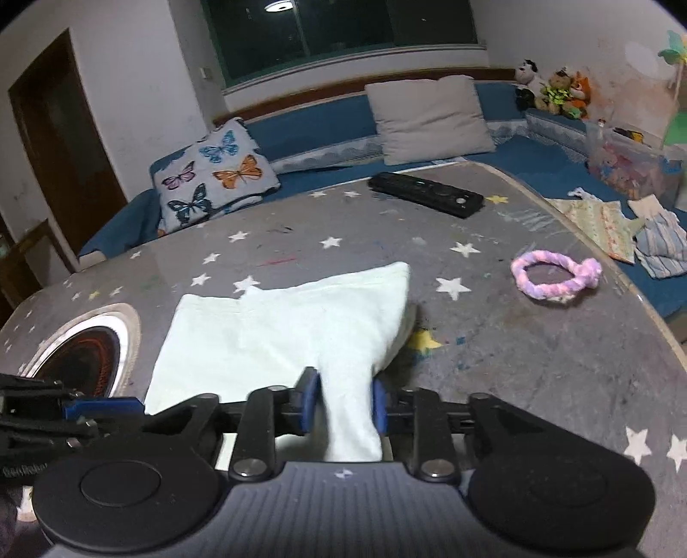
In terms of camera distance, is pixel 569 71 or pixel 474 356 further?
pixel 569 71

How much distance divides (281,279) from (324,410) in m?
0.19

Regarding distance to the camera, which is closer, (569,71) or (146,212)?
(569,71)

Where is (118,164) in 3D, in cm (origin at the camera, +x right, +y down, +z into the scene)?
(-156.8, -93.2, 168.4)

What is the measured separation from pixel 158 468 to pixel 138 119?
7.512 ft

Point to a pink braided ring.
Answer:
(554,279)

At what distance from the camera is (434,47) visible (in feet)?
5.90

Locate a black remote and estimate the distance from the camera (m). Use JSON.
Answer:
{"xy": [425, 193], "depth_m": 0.354}

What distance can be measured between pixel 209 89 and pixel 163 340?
86.47 inches

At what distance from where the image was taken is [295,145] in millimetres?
1615

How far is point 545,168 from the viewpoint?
109.8cm

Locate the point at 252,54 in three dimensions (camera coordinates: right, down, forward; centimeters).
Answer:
(-70.7, -189.8, 189.4)

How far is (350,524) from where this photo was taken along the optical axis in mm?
41

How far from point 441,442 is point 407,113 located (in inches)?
66.04

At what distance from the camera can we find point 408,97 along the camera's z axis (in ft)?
4.51

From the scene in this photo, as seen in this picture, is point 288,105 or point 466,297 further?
point 288,105

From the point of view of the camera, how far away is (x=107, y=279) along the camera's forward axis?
0.44 m

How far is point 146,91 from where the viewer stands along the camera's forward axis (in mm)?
1414

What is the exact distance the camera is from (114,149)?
1.61 meters
